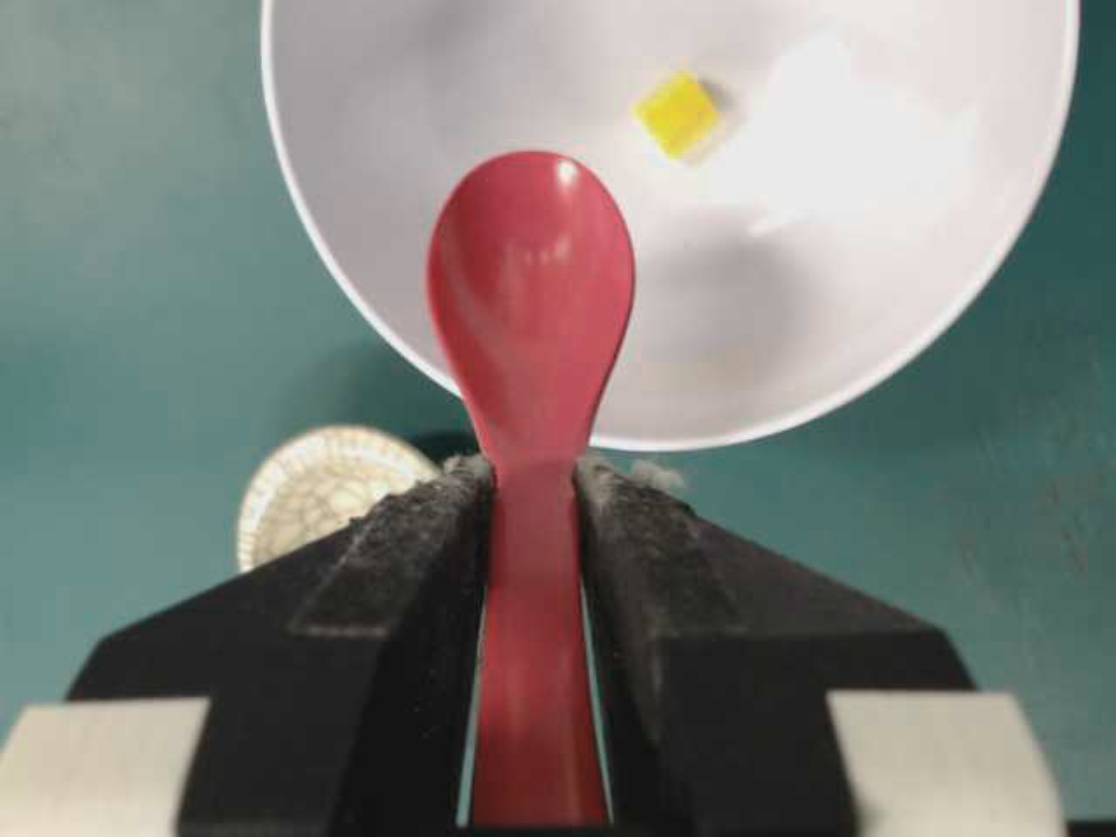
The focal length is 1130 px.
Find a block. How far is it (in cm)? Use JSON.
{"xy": [677, 112], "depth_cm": 26.8}
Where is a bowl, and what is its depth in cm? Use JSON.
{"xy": [871, 260], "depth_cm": 25.3}
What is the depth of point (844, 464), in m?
0.289
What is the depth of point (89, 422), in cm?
31.1
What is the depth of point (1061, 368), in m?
0.275
